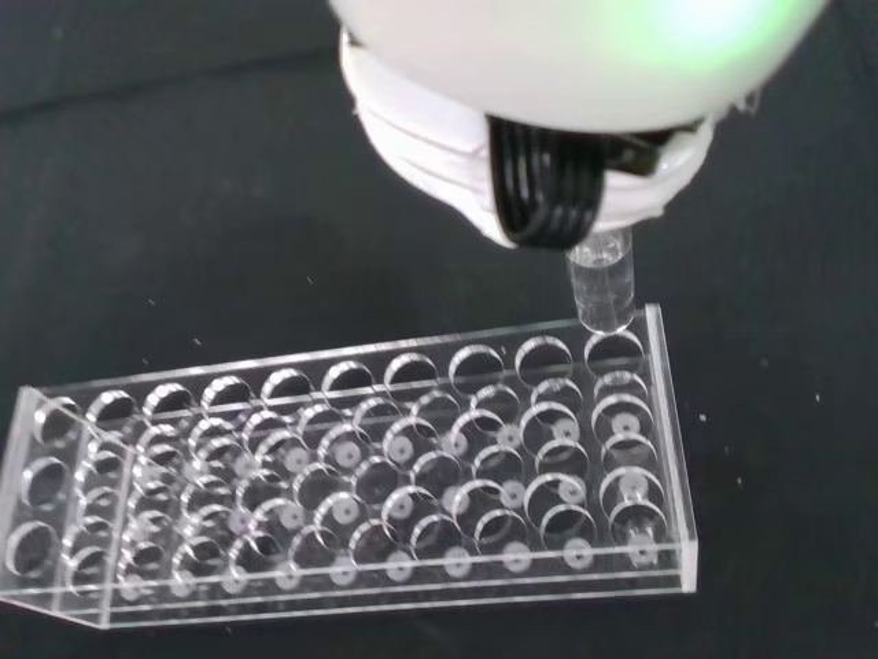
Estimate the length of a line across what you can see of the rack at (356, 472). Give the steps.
Actual size ~ 11.9 cm
Edges: (335, 350), (351, 612)
Size in the image = sqrt((351 - 335)**2 + (612 - 350)**2) = 262 px
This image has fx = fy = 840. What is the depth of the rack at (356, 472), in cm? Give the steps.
Distance = focal length * actual size / size in the image = 840 * 11.9 / 262 = 38.2 cm
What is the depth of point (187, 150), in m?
0.48
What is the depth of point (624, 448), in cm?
34.3
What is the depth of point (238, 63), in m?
0.50
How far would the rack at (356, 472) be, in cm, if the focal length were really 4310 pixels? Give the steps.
Distance = focal length * actual size / size in the image = 4310 * 11.9 / 262 = 195.8 cm
